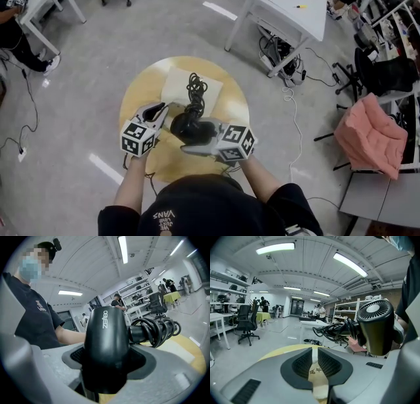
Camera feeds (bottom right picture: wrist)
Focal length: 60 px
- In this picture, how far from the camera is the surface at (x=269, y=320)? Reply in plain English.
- It's 3.47 m away.
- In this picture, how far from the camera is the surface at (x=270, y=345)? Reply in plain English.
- It's 1.19 m away.
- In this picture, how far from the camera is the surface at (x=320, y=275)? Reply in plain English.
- It's 2.49 m away.
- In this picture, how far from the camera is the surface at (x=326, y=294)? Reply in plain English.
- It's 4.12 m away.
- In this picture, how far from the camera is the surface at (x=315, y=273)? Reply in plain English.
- It's 2.33 m away.
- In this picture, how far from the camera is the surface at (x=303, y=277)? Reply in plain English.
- It's 2.79 m away.
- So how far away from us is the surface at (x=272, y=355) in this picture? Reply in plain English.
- Depth: 0.24 m.
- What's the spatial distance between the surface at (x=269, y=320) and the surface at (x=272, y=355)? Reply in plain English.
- I'd say 4.49 m.
